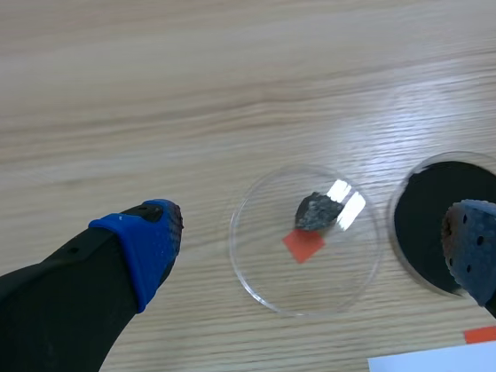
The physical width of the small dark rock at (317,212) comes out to 23 mm.
